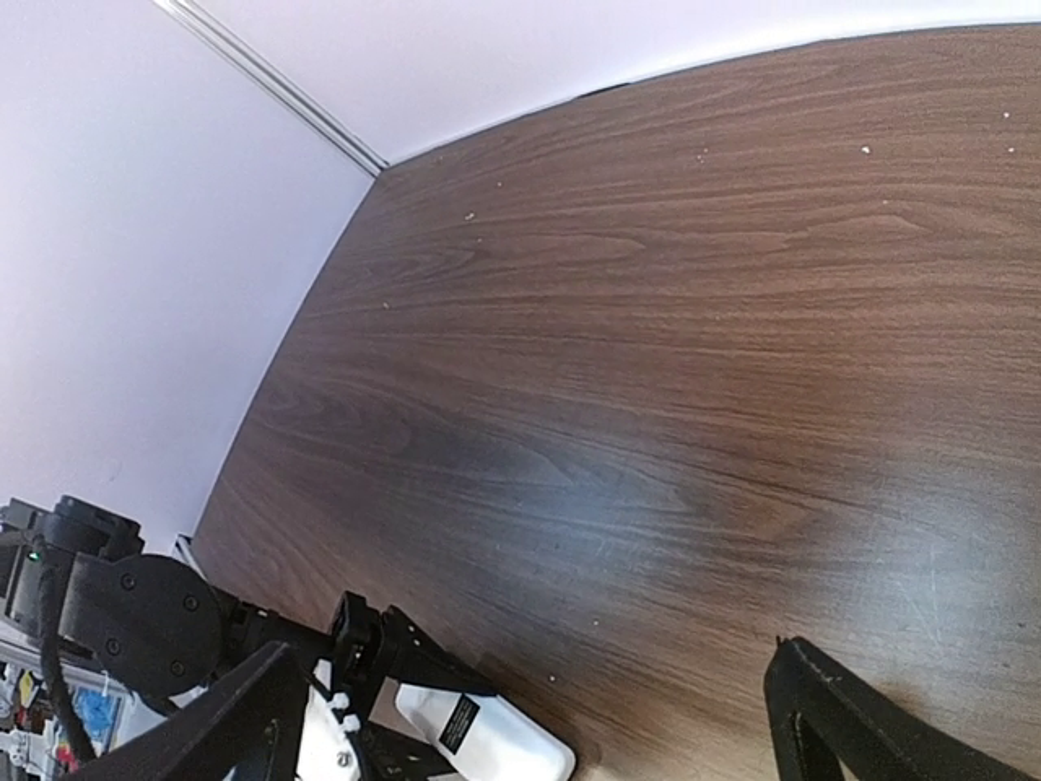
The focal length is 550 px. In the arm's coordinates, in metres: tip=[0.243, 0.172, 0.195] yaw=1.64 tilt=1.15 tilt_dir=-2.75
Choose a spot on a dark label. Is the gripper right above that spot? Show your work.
Dark label: pixel (457, 728)
Going straight down, the gripper lands at: (772, 693)
Offset right in the picture ≈ -0.180 m
Offset up in the picture ≈ -0.004 m
Picture right, in the arm's axes = (cos(yaw), sin(yaw)) = (cos(1.64), sin(1.64)) = (-0.069, 0.998)
Picture up, in the arm's axes = (-sin(yaw), cos(yaw)) = (-0.998, -0.069)
Move = offset right × picture right + offset up × picture up = -0.180 × (-0.069, 0.998) + (-0.004) × (-0.998, -0.069) = (0.016, -0.179) m
Target = tip + move = (0.243, 0.172) + (0.016, -0.179) = (0.259, -0.007) m
Distance to move = √(0.016² + (-0.179)²) = 0.180 m
Lined up (within 0.02 m)? 0.180 ≥ 0.02, so no
